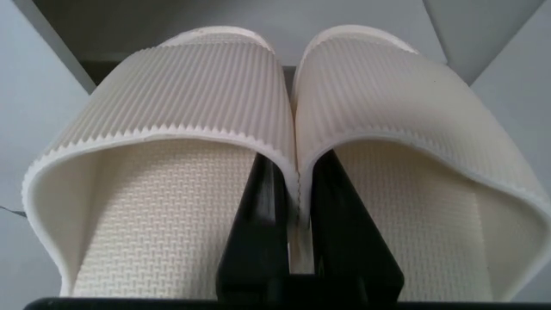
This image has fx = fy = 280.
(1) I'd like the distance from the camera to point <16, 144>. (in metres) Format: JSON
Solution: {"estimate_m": 0.235}
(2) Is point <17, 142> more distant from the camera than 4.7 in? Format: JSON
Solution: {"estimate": true}
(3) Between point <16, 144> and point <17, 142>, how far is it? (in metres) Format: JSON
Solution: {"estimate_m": 0.004}
